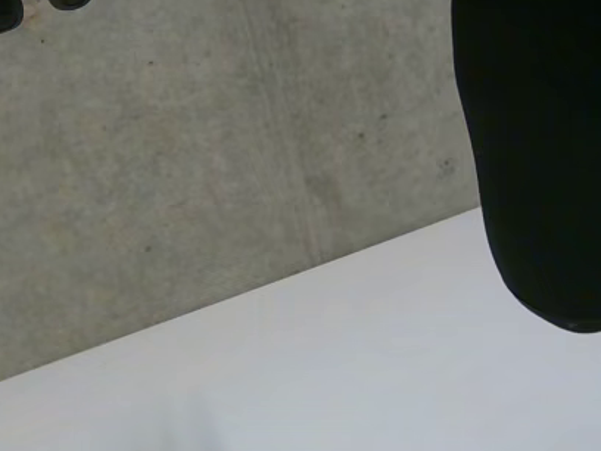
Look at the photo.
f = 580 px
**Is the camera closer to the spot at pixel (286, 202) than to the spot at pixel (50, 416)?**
no

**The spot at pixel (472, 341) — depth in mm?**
approximately 608 millimeters

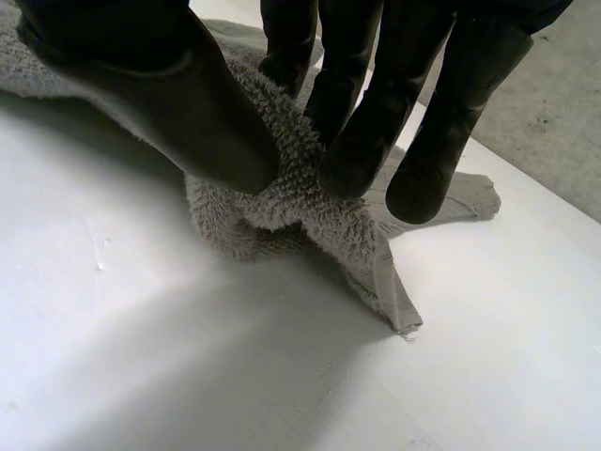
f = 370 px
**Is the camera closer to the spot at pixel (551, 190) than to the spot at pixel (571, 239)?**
no

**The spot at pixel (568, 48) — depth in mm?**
approximately 516 millimeters

